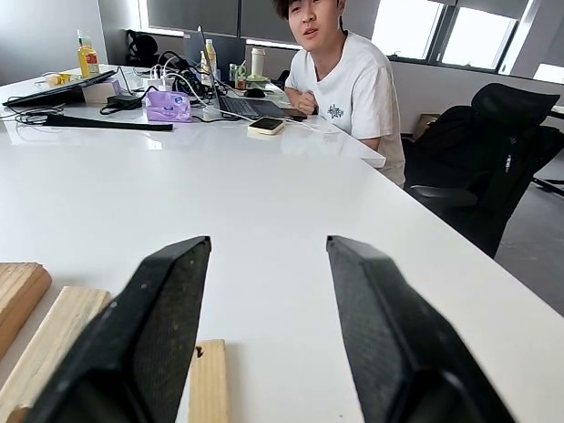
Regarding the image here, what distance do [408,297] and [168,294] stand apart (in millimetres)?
56

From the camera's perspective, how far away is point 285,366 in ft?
0.597

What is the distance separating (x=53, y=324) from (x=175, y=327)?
0.556ft

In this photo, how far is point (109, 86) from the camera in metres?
0.850

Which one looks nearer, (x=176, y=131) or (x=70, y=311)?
(x=70, y=311)

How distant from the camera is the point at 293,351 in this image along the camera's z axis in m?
0.193

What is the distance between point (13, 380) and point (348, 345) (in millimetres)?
187

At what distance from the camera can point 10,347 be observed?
0.578 ft

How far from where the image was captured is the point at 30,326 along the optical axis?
192mm

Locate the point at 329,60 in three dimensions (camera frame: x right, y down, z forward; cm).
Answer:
(14.9, -47.2, 90.2)

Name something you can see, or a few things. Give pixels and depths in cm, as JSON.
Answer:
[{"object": "short crossbar", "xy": [209, 384], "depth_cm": 15.5}]

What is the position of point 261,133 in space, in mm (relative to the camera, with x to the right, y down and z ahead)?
(-55, -203, 737)

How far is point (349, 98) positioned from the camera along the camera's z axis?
0.875 meters

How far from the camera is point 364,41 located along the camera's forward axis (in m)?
0.871

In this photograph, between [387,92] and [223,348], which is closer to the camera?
[223,348]

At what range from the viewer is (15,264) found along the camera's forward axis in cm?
21.1

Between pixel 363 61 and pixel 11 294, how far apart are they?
36.79 inches

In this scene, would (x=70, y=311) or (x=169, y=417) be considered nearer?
(x=169, y=417)
